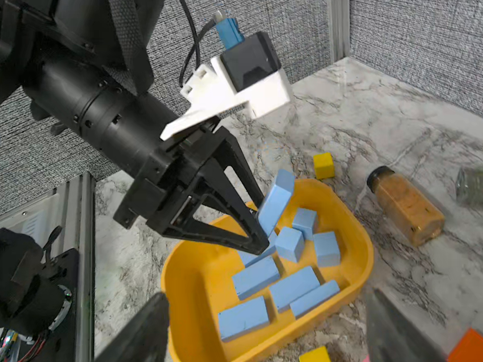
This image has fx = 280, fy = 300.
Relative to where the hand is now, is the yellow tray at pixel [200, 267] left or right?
Left
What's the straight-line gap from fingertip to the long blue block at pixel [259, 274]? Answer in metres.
0.299 metres
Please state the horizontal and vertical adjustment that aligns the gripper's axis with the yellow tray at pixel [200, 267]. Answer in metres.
0.102 metres to the left, 0.235 metres down
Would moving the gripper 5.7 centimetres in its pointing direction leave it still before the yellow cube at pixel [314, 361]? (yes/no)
Yes
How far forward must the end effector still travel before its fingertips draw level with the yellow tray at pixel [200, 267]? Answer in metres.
0.228 metres
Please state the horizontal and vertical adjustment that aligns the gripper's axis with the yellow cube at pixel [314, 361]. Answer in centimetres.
4.7 centimetres to the right, 21.8 centimetres down
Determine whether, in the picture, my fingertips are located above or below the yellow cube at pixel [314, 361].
Above
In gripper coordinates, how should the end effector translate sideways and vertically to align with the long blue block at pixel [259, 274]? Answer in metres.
0.013 metres to the left, 0.219 metres down
